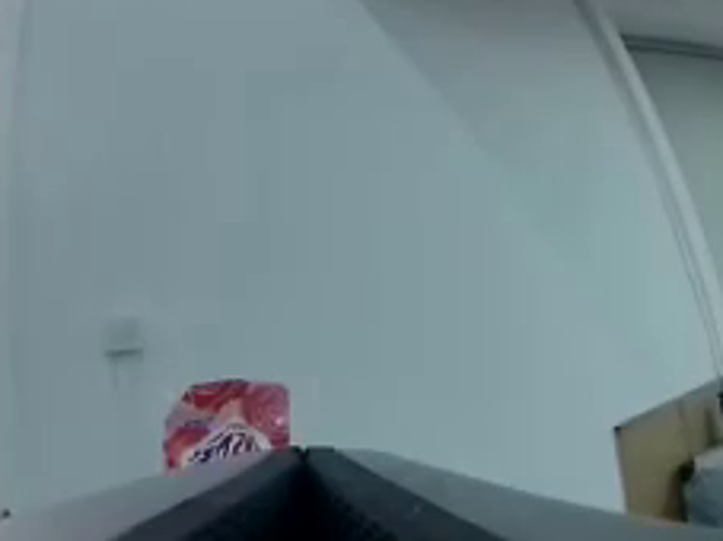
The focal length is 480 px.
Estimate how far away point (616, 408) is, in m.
1.35
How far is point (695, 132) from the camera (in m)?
2.09
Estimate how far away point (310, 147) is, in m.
1.46
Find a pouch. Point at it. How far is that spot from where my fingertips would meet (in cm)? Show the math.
Where the fingertips would meet: pixel (328, 443), depth ≈ 11.0 cm
Pouch: pixel (224, 431), depth ≈ 74.3 cm
Forward = object depth - fingertip depth = 74.3 - 11.0 = 63.3 cm
Right of the fingertips ≈ -12.4 cm
Down from the fingertips ≈ 28.6 cm
Distance = √(forward² + right² + down²) = √(63.3² + (-12.4)² + 28.6²) = 70.6 cm
